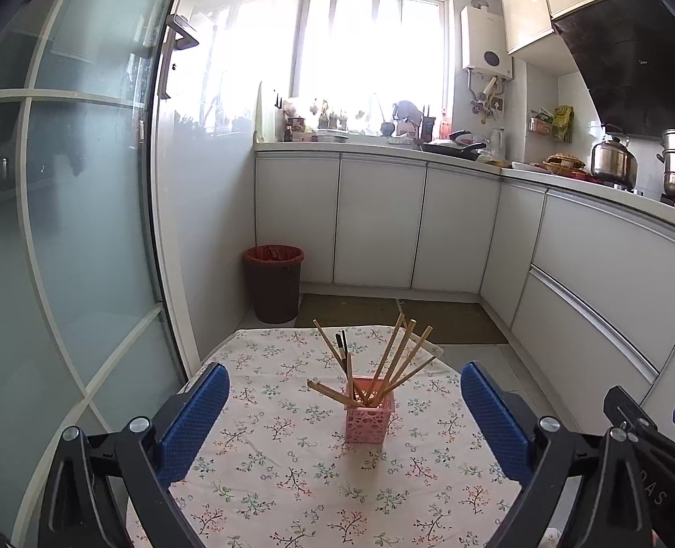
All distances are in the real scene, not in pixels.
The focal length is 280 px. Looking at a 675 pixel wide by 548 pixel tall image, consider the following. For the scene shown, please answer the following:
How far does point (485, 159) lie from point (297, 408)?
159.5 cm

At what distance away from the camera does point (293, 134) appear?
1.621 metres

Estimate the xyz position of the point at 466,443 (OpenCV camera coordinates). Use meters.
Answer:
(0.234, 0.308, 0.412)

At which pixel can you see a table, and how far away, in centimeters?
[301, 483], 34.8 centimeters

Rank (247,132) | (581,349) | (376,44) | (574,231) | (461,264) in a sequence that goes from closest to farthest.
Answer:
(581,349) → (574,231) → (247,132) → (461,264) → (376,44)

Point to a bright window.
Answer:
[375, 44]

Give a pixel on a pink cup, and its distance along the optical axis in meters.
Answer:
[370, 416], 0.396 meters

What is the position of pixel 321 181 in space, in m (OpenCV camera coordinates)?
(-0.077, -0.430, 1.268)

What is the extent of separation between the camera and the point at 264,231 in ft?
4.507

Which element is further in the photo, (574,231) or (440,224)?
(440,224)

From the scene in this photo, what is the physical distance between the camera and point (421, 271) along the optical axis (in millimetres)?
1423

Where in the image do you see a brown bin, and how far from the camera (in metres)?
(273,284), 1.169 metres

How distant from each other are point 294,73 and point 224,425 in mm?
2059

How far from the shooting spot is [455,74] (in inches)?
57.23

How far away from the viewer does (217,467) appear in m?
0.352

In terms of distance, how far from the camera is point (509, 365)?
3.277ft

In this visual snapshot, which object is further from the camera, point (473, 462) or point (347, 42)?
point (347, 42)

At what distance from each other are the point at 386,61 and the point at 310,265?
4.988 ft

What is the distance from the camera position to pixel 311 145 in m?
1.195

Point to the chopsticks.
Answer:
[393, 358]

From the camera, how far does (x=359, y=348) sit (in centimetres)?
67.4

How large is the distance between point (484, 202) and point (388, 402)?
3.956 ft
